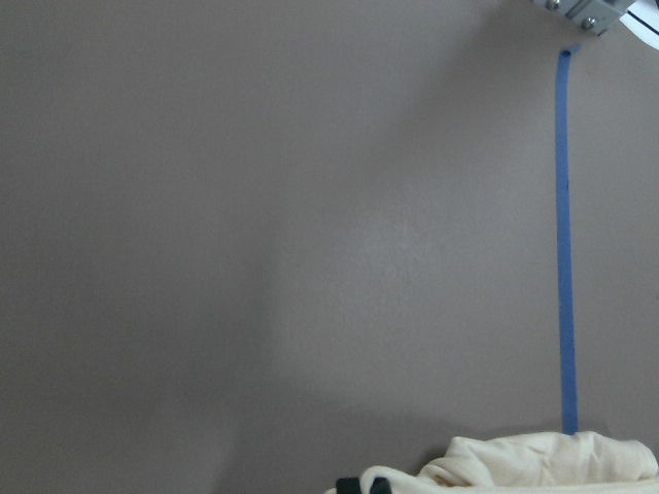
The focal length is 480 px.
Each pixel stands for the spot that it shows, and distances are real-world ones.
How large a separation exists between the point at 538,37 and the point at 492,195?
0.460 ft

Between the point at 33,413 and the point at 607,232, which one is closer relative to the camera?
the point at 33,413

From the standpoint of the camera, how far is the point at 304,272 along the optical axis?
21.8 cm

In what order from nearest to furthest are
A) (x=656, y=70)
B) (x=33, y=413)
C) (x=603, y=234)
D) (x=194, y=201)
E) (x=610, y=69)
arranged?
(x=33, y=413) < (x=194, y=201) < (x=603, y=234) < (x=610, y=69) < (x=656, y=70)

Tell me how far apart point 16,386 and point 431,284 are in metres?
0.179

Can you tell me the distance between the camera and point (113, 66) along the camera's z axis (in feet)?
0.709

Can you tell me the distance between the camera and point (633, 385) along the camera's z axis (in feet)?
0.871

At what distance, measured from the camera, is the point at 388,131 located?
0.261 meters

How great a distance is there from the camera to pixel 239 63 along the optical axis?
0.240 m

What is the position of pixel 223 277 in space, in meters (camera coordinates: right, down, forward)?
(-0.045, 0.012, 0.205)

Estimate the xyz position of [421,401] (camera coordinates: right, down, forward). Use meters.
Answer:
(0.042, 0.069, 0.219)

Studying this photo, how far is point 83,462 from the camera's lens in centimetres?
16.7

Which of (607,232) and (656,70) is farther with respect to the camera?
(656,70)

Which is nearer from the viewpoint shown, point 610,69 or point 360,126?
point 360,126

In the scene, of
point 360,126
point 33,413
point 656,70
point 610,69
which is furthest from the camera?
point 656,70

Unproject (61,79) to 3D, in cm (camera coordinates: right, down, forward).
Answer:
(-11.6, -7.3, 20.6)

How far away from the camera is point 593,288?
10.95 inches

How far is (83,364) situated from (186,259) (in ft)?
0.180

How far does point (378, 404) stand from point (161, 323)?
0.324 ft

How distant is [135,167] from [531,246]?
211mm

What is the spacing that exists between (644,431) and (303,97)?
0.838 ft

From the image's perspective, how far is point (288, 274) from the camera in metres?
0.215

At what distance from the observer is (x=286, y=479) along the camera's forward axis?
0.618ft
